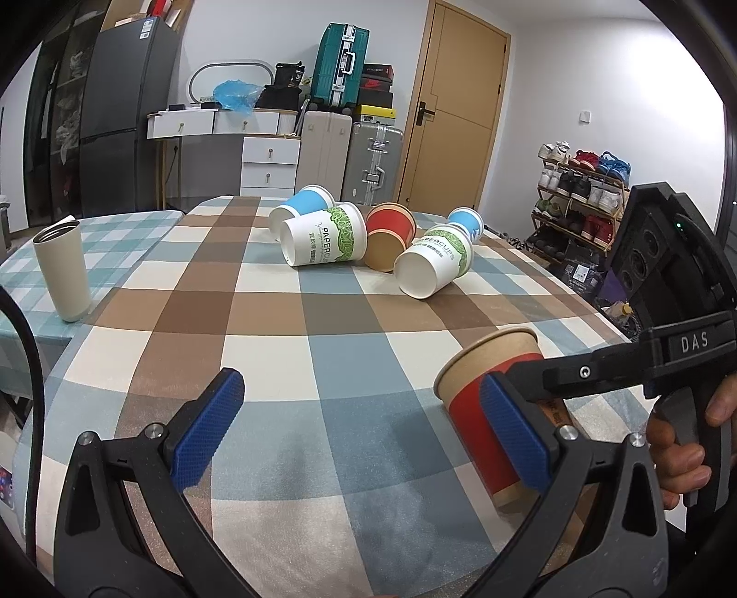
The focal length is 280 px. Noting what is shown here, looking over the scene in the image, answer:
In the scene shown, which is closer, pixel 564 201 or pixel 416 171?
pixel 564 201

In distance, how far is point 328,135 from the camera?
1.50 m

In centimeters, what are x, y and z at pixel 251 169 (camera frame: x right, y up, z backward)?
(-66.0, 72.7, -148.5)

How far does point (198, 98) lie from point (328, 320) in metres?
2.10

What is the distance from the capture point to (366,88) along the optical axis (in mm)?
1527

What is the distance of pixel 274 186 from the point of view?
158.2cm

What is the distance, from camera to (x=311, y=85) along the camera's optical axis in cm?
152.3

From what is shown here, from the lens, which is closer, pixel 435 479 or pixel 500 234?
pixel 435 479

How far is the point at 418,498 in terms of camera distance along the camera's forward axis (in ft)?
0.39

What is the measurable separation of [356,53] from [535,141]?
64.14 inches

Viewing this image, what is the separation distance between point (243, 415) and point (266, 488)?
1.93 inches

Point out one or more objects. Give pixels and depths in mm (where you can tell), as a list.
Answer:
- beige metal tumbler [62,272]
- shoe rack [581,193]: 1276 mm

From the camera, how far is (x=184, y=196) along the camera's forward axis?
1.73 metres

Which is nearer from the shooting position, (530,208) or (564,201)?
(564,201)

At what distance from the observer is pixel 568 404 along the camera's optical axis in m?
0.19

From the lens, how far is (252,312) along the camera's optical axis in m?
0.23

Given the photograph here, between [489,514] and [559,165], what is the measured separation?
208.9 cm

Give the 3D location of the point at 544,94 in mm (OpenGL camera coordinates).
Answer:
(1583, 1710, -1623)
